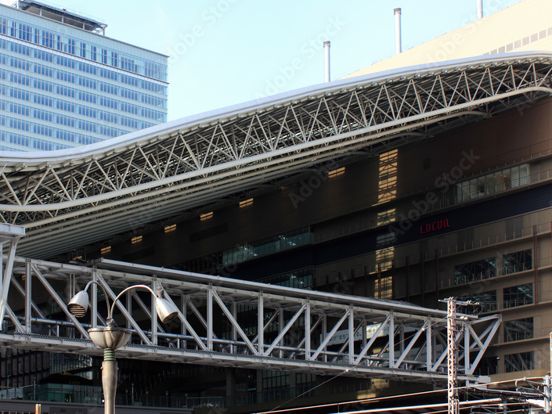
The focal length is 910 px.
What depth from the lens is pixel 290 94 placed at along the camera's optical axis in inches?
1932

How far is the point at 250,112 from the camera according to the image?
159 ft

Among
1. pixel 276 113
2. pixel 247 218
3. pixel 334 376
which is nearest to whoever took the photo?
pixel 276 113

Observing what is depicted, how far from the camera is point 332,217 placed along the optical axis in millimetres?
69156

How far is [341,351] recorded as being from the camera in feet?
194

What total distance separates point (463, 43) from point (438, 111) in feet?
54.3

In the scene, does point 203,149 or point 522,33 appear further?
point 522,33

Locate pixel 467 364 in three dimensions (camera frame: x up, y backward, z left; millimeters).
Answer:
(-10029, -58438, -12172)

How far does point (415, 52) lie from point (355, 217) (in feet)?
50.9

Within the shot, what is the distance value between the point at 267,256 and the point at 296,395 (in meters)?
11.4

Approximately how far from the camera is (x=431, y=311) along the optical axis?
2350 inches

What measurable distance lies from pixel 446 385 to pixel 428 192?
13326mm

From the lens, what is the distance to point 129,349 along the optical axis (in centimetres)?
4780

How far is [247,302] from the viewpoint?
57.3 metres

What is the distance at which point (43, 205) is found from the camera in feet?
150

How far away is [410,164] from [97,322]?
25853 millimetres

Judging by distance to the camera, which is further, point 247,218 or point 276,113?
point 247,218

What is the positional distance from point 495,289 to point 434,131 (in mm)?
12006

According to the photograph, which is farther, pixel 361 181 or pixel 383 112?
pixel 361 181

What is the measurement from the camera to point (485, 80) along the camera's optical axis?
59.8 metres

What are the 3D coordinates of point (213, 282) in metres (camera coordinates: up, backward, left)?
(-4.48, -54.02, 3.74)

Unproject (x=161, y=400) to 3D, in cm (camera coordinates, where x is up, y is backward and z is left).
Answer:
(-1583, -7424, 936)

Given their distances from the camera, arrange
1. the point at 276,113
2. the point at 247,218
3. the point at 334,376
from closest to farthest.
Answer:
the point at 276,113 < the point at 334,376 < the point at 247,218
